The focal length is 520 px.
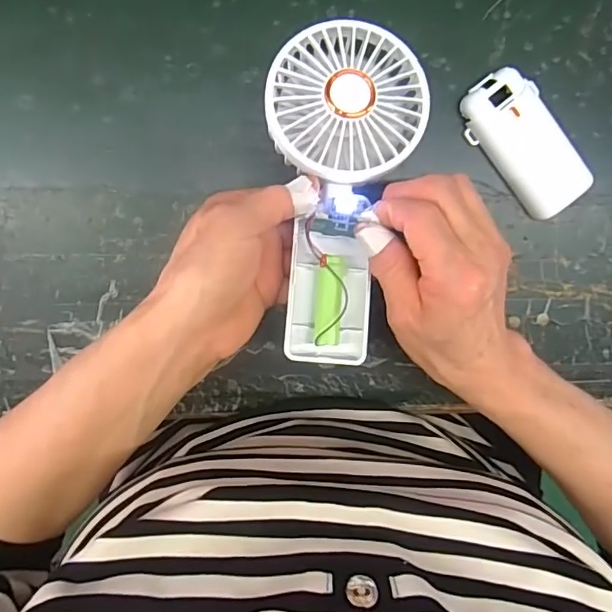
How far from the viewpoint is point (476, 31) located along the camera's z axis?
1.019ft

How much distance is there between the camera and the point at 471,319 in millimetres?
249

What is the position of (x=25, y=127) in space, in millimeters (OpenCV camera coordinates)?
(-169, -109, 300)

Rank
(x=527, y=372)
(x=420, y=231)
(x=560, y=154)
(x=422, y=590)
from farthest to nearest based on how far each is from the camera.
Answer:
(x=560, y=154), (x=527, y=372), (x=420, y=231), (x=422, y=590)

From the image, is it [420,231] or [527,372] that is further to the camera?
[527,372]

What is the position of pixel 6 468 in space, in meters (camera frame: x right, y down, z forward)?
(-0.149, 0.079, 0.261)

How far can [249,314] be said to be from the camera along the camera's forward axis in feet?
0.906

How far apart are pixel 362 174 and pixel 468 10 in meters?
0.140

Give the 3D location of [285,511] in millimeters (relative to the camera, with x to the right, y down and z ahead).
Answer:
(-9, 86, 229)

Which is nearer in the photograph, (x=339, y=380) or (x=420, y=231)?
(x=420, y=231)

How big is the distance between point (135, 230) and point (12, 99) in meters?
0.106

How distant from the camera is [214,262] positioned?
234 mm

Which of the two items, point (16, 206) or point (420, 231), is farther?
point (16, 206)

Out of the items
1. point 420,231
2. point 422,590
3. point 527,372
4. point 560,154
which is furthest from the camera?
point 560,154

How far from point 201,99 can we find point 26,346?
0.188 metres

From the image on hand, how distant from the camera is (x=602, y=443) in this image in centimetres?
28.5

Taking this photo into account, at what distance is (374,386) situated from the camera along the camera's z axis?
1.128 ft

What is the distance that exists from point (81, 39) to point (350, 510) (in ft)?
0.974

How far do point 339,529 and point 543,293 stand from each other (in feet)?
0.685

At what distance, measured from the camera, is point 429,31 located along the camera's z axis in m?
0.306

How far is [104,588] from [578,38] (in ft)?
1.267

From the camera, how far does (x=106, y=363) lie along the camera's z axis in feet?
0.818

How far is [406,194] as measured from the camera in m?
0.259
